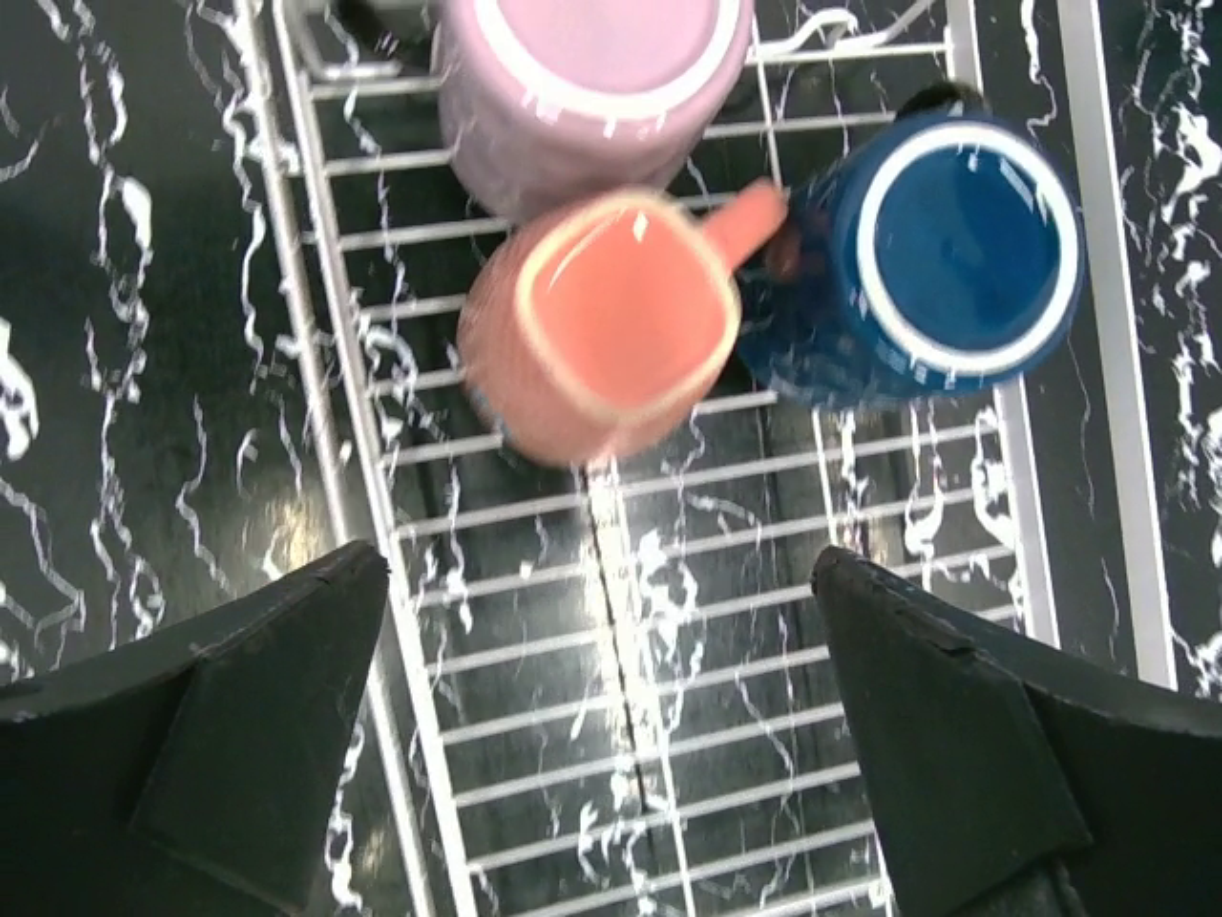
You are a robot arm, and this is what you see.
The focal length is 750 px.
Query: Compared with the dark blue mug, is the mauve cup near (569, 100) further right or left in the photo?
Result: left
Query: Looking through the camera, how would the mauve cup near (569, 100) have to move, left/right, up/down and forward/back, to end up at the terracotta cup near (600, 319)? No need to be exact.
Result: right 1 cm; down 6 cm; back 1 cm
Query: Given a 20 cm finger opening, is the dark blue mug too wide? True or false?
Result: false
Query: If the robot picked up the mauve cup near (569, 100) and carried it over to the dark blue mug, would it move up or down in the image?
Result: down
